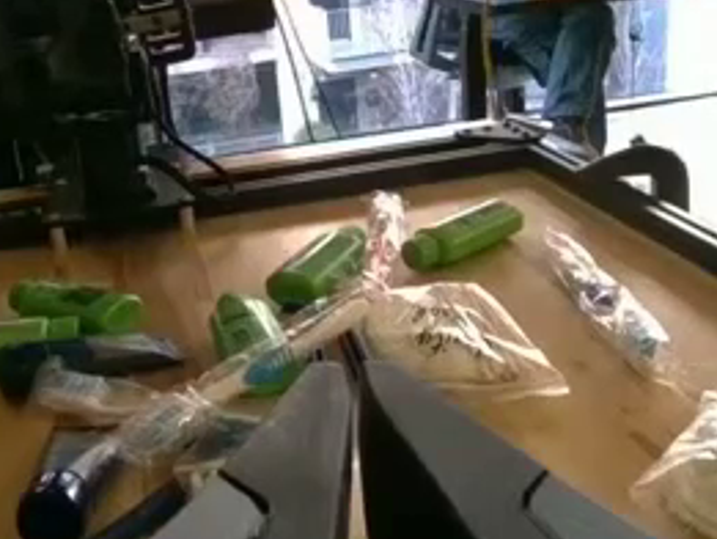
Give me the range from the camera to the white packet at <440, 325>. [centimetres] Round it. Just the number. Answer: 47
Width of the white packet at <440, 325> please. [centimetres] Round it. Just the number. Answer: 9
